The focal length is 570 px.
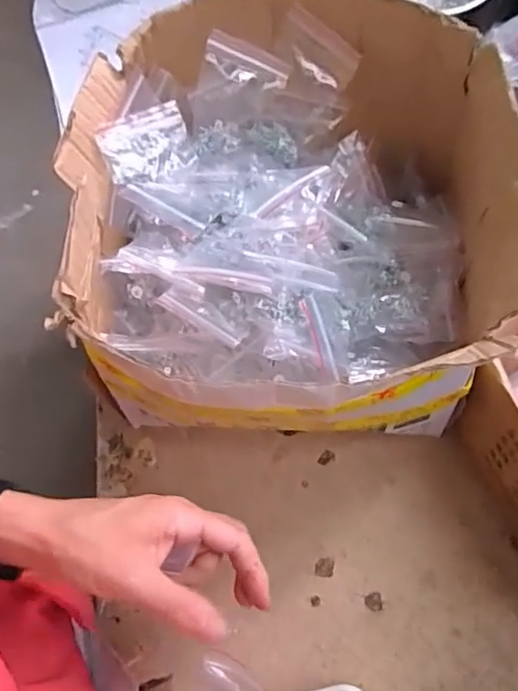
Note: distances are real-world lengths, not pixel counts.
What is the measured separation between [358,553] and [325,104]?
0.409 m

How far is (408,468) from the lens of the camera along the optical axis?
0.544 m

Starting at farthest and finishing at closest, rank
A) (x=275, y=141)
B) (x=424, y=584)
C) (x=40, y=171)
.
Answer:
(x=40, y=171), (x=275, y=141), (x=424, y=584)

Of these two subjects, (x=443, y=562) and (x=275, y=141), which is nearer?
(x=443, y=562)

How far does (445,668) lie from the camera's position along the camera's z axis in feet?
1.490

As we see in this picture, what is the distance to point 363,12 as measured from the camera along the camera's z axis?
51.0 centimetres

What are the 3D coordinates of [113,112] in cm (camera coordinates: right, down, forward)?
(-11.2, -17.1, 49.7)

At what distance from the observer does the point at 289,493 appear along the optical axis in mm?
548

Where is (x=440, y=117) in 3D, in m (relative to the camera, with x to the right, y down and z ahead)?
(0.154, -0.179, 0.528)

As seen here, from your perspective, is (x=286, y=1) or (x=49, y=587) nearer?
(x=49, y=587)

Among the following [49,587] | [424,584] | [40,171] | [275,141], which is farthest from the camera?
[40,171]

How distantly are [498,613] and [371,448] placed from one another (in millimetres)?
191

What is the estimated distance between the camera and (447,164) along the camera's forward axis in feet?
1.809

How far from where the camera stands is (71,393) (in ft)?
5.612

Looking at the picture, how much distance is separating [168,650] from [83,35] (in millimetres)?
773

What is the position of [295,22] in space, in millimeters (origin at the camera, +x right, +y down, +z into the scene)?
(32, -250, 532)

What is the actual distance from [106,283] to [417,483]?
13.42 inches

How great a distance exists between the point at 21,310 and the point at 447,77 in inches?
60.25

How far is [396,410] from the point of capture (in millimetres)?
433

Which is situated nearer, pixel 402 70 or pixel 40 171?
pixel 402 70

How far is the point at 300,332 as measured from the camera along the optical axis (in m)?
0.483

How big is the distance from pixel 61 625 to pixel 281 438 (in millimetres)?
267

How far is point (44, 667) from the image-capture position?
15.59 inches
